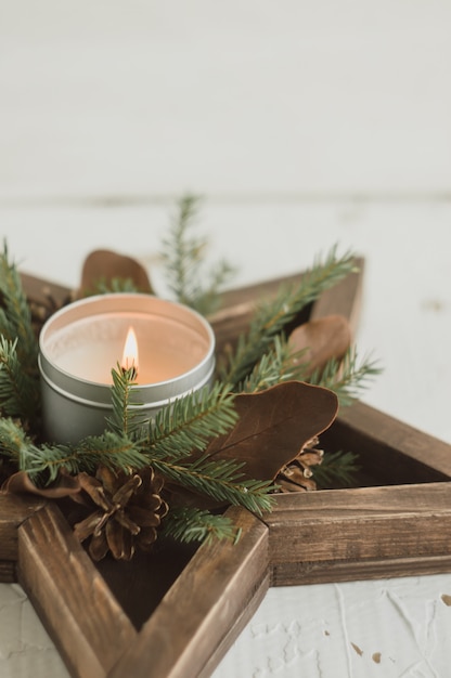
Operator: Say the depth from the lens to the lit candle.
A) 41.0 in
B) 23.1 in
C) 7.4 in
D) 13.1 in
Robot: B
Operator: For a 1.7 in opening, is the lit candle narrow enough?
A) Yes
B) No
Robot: B
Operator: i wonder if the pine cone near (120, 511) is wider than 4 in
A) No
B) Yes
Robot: A
